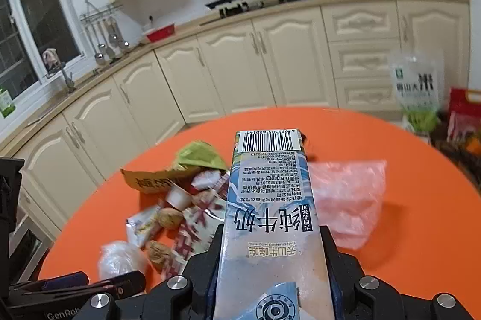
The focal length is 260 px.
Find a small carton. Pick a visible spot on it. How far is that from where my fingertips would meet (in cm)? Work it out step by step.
Where the fingertips would meet: at (272, 240), depth: about 12.9 cm
Small carton: at (274, 303), depth: about 7.5 cm
Forward = object depth - fingertip depth = 7.5 - 12.9 = -5.4 cm
Right of the fingertips: about 0.0 cm
Down from the fingertips: about 0.6 cm
Straight-line distance = sqrt(forward^2 + right^2 + down^2) = sqrt((-5.4)^2 + 0.0^2 + 0.6^2) = 5.4 cm
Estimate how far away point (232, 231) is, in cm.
9.9
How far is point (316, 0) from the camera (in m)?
1.165
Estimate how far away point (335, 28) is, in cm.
124.3
